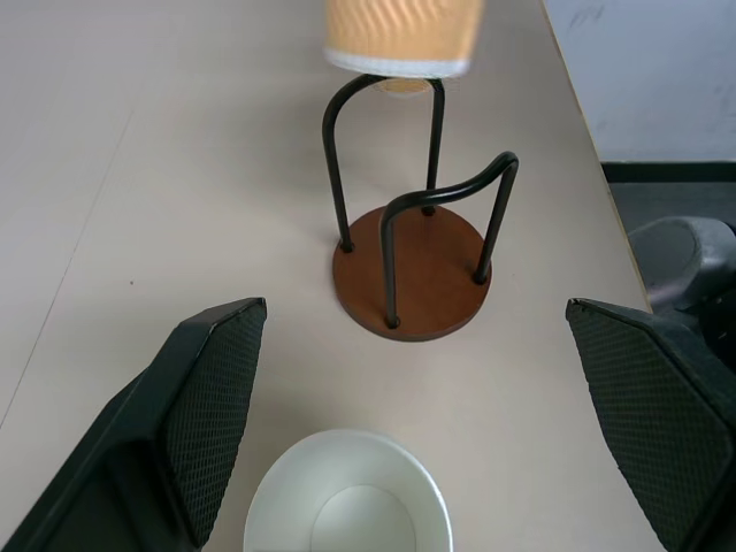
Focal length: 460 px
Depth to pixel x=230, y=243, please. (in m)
0.322 m.
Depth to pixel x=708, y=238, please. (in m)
0.393 m.
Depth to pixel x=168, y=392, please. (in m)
0.063 m.
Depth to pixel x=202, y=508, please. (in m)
0.070 m.
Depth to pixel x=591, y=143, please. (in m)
0.361 m.
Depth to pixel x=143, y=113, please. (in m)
0.402 m.
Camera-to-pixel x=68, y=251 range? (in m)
Maybe 0.331 m.
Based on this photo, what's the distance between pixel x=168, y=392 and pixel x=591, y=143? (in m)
I get 0.384 m.
